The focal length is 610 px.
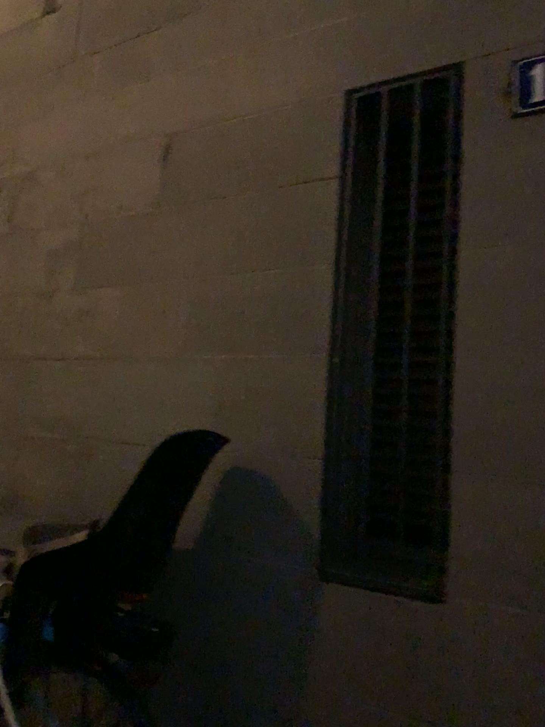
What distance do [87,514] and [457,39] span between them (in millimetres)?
1885

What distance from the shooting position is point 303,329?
5.89 ft

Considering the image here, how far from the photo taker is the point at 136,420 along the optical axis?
208cm

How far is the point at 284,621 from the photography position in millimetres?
1677

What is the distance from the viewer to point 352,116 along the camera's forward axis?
185cm

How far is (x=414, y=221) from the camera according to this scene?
1968 millimetres

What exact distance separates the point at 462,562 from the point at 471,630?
0.15m

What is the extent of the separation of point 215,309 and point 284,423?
0.45 metres

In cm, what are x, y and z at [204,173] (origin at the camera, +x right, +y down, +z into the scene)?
(-23, -63, 209)

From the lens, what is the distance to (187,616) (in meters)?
1.84

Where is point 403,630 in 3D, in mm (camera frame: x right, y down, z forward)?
(327, 683, 1509)

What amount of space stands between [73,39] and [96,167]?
642mm

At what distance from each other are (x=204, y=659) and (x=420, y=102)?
6.00 ft

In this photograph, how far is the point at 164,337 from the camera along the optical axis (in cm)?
206

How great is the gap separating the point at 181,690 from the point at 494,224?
62.3 inches

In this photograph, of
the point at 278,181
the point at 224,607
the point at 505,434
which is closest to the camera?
the point at 505,434

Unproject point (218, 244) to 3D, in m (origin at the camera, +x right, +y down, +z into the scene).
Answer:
(-0.17, -0.37, 2.01)

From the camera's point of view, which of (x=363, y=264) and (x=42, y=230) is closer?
(x=363, y=264)

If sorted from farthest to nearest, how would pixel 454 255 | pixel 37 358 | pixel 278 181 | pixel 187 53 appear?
pixel 37 358 > pixel 187 53 > pixel 278 181 > pixel 454 255

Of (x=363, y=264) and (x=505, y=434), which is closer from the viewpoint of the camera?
(x=505, y=434)

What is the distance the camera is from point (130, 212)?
7.36 feet

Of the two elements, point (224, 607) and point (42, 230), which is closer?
point (224, 607)

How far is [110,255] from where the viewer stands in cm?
226
